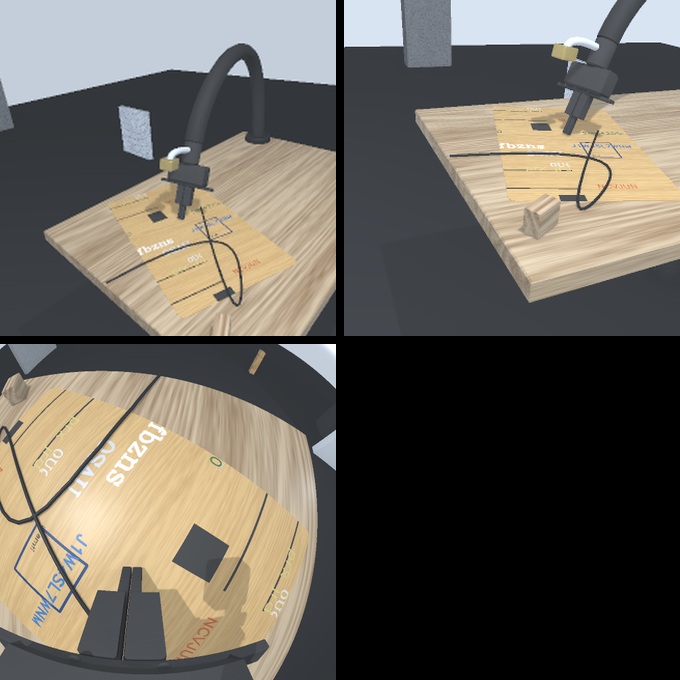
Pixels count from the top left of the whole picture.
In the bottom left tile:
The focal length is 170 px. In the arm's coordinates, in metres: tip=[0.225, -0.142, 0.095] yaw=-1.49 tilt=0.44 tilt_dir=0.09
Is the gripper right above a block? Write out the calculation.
Block: at (15, 389)
Where the gripper would land: (132, 570)
Error right in the picture ≈ -0.190 m
Error up in the picture ≈ 0.229 m
Picture right, in the arm's axes = (cos(yaw), sin(yaw)) = (cos(-1.49), sin(-1.49)) = (0.081, -0.997)
Picture up, in the arm's axes = (-sin(yaw), cos(yaw)) = (0.997, 0.081)
Move = error right * picture right + error up * picture up = -0.190 * (0.081, -0.997) + 0.229 * (0.997, 0.081) = (0.213, 0.208) m
Goal = tip + move = (0.225, -0.142) + (0.213, 0.208) = (0.438, 0.066) m
Length of the move = sqrt(0.213^2 + 0.208^2) = 0.298 m
Lined up (within 0.02 m)? 0.298 >= 0.02, so no
